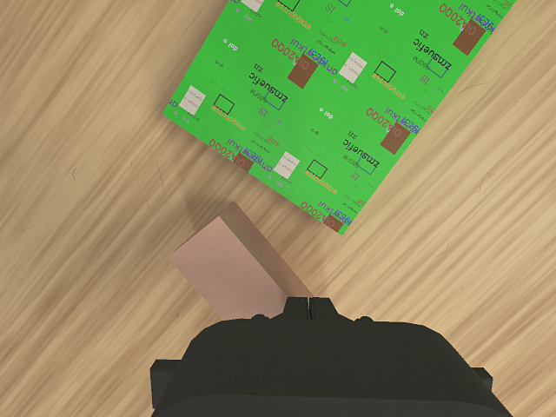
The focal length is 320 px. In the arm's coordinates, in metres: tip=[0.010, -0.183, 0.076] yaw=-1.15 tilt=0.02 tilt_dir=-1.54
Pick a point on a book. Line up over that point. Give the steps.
Book: pixel (327, 89)
Where the gripper would land: (301, 272)
Offset right in the picture: about 0.011 m
Offset up in the picture: about 0.110 m
Picture right, in the arm's axes = (cos(yaw), sin(yaw)) = (cos(-1.15), sin(-1.15)) = (0.408, -0.913)
Picture up, in the arm's axes = (-sin(yaw), cos(yaw)) = (0.913, 0.408)
Move = offset right * picture right + offset up * picture up = 0.011 * (0.408, -0.913) + 0.110 * (0.913, 0.408) = (0.105, 0.035) m
Target = tip + move = (0.010, -0.183) + (0.105, 0.035) = (0.115, -0.148) m
Length of the move = sqrt(0.105^2 + 0.035^2) = 0.111 m
Lined up before moving (within 0.02 m)? 0.111 >= 0.02, so no
